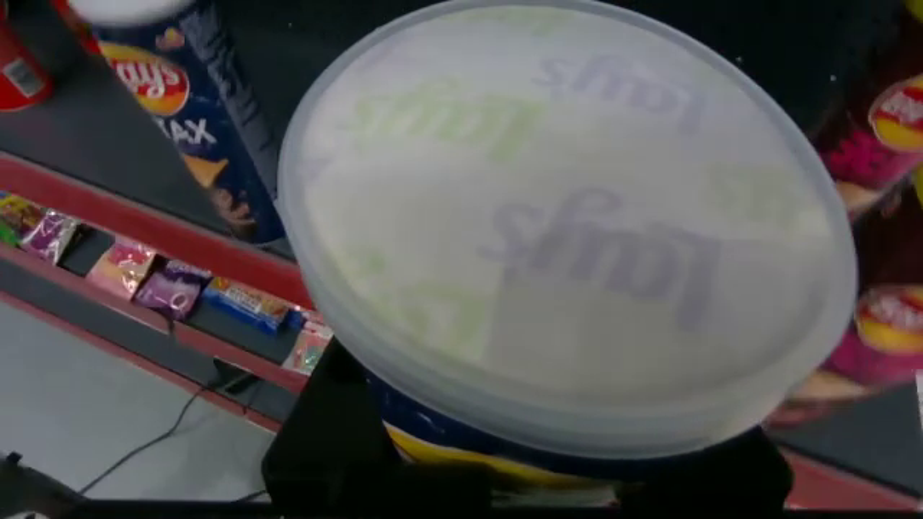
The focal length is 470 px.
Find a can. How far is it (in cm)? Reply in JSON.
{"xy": [165, 41], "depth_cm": 23.9}
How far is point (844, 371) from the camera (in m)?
0.229
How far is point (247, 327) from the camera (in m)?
0.806
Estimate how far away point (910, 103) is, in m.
0.263
